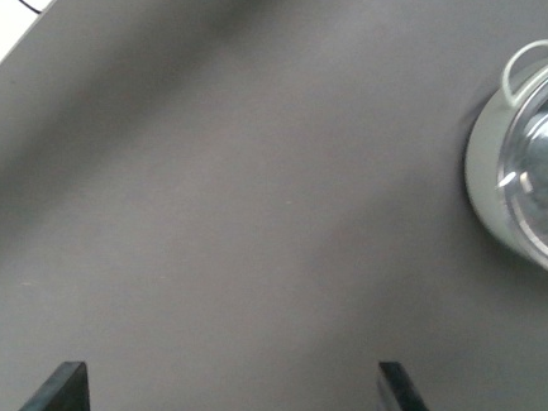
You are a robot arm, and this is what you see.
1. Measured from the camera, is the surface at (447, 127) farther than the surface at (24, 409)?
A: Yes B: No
A
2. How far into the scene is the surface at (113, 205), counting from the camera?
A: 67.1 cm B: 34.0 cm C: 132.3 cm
A
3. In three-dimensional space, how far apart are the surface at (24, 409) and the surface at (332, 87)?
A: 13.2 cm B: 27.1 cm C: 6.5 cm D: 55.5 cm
D
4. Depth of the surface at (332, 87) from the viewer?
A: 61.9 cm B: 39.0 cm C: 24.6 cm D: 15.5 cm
A
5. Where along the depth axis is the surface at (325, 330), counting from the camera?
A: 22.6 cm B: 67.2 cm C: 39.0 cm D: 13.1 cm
B
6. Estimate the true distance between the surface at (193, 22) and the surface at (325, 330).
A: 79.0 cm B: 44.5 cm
B
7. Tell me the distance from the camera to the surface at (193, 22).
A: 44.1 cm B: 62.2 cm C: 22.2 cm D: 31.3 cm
B
